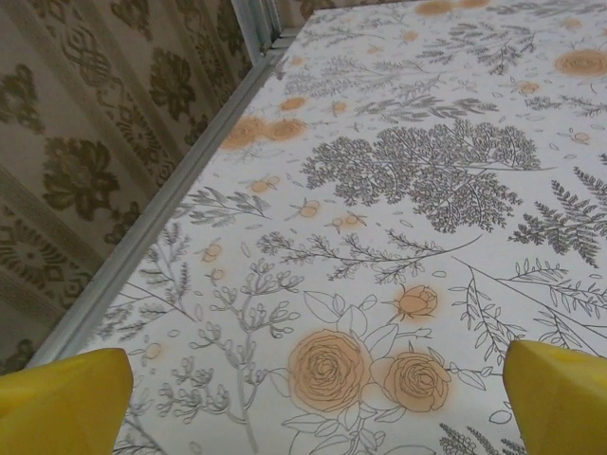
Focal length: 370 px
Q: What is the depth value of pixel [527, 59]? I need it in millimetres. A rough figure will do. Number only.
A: 305
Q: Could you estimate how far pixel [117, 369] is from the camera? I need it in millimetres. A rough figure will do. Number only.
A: 90
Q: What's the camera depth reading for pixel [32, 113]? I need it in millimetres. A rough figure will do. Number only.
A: 260
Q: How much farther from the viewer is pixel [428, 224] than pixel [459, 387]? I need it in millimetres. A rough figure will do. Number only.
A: 59
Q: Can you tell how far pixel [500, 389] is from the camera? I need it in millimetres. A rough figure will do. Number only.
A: 155
